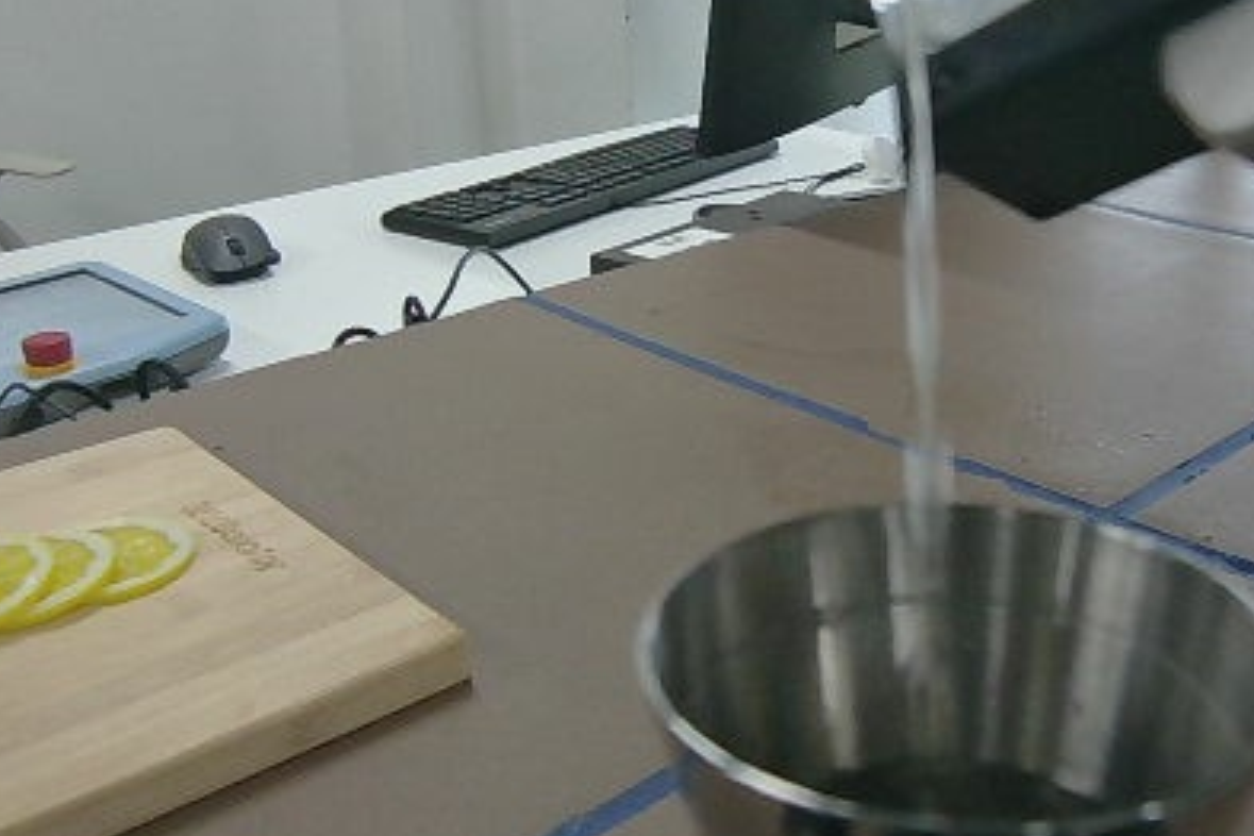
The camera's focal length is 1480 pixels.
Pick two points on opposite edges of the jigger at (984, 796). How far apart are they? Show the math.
Actual size ≈ 7.7 cm
Edges: (684, 796), (1246, 796)
Size in the image = 1246 − 684 = 562 px
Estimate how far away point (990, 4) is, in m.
0.18
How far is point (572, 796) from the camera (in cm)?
42.5
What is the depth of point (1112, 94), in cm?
16.8
